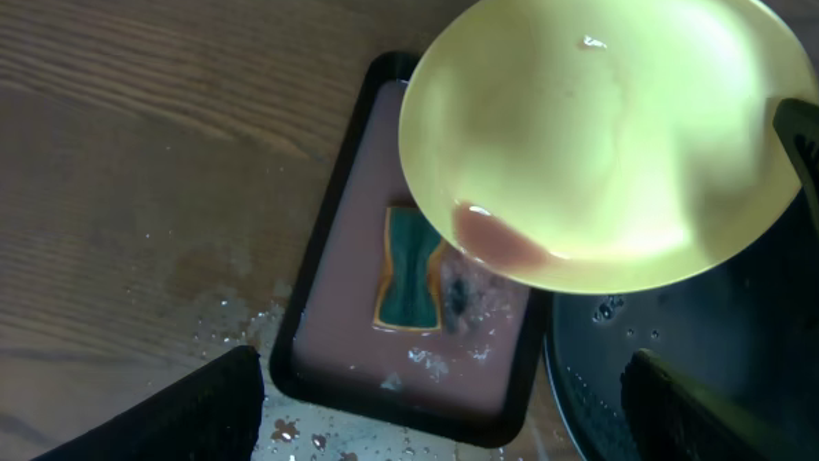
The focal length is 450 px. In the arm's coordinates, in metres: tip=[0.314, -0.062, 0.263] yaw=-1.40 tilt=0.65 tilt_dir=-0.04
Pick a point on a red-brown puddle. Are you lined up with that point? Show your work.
Red-brown puddle: pixel (503, 236)
Spot straight below the gripper: (388, 315)
Error right in the picture ~ 0.053 m
Error up in the picture ~ 0.047 m
Picture right, in the arm's axes = (cos(yaw), sin(yaw)) = (cos(-1.40), sin(-1.40)) = (0.170, -0.985)
Picture up, in the arm's axes = (-sin(yaw), cos(yaw)) = (0.985, 0.170)
Move = error right * picture right + error up * picture up = 0.053 * (0.170, -0.985) + 0.047 * (0.985, 0.170) = (0.055, -0.044) m
Goal = tip + move = (0.314, -0.062) + (0.055, -0.044) = (0.369, -0.106) m
Distance to move = sqrt(0.055**2 + (-0.044)**2) = 0.070 m
Lined up (within 0.02 m)? 0.070 >= 0.02, so no
